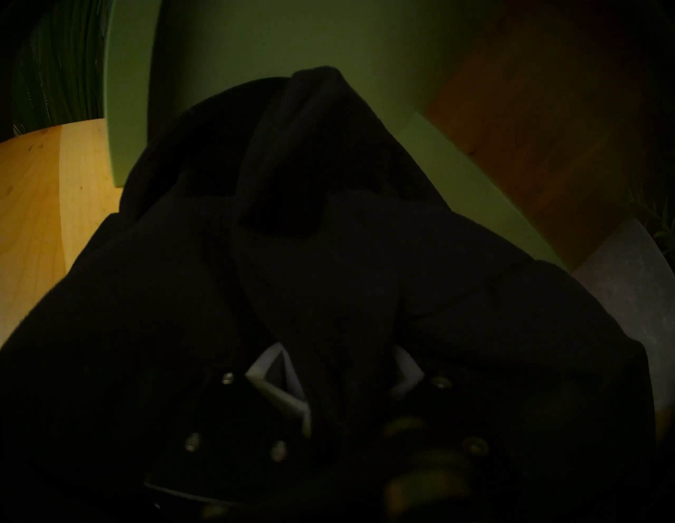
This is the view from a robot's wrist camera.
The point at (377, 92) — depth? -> 8.1 inches.
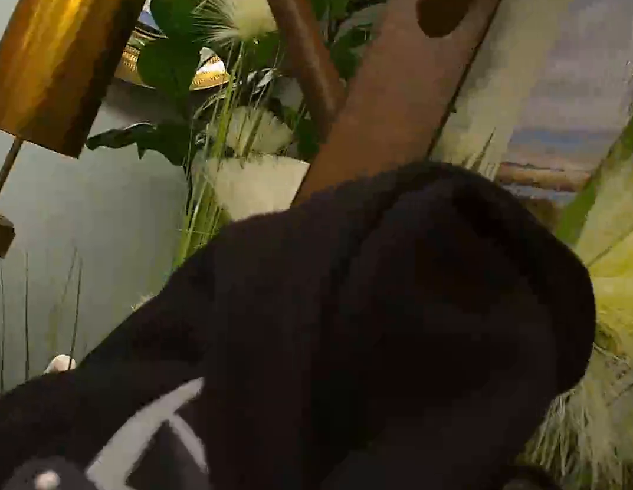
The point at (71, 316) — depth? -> 62.9 inches.
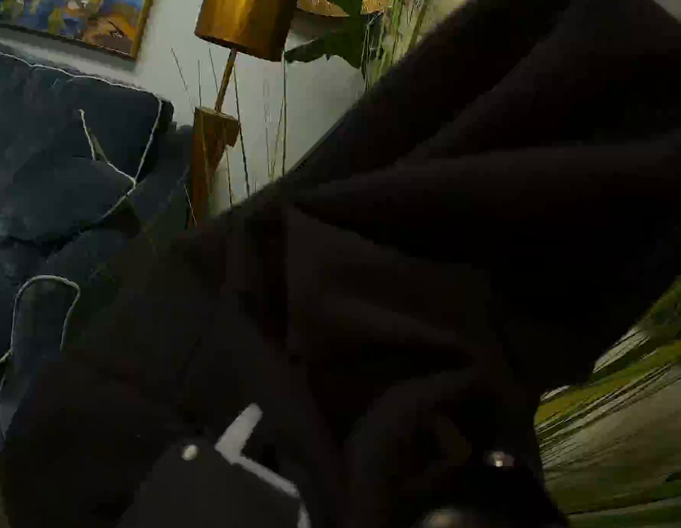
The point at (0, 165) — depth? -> 38.7 inches.
